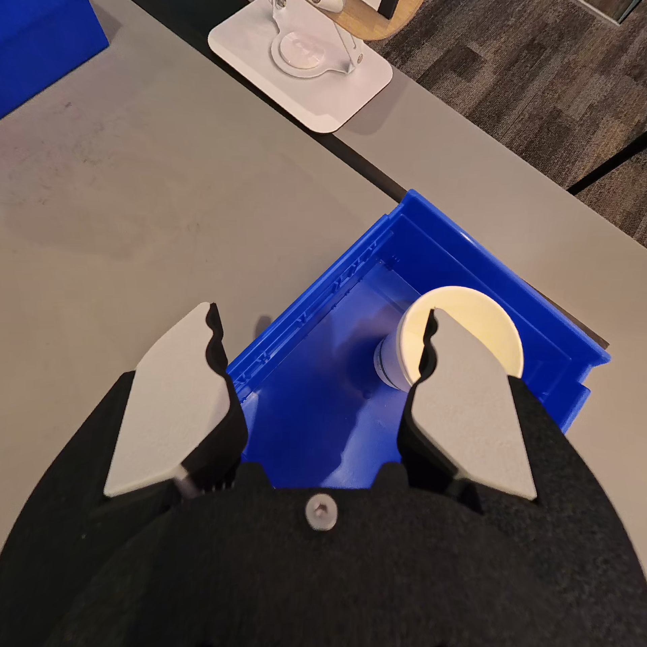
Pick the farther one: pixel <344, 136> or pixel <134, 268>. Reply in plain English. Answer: I'd go with pixel <344, 136>.
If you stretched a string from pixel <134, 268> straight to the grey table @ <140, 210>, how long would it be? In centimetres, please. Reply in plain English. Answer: I get 7 centimeters.
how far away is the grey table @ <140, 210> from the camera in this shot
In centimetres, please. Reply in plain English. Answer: Estimated at 32 centimeters.
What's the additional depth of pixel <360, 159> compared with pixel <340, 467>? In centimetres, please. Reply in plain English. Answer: Around 8 centimeters, I think.
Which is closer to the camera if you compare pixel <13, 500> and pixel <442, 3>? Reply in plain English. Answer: Pixel <13, 500> is closer.
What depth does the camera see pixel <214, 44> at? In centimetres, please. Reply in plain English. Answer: The camera is 37 centimeters from pixel <214, 44>.
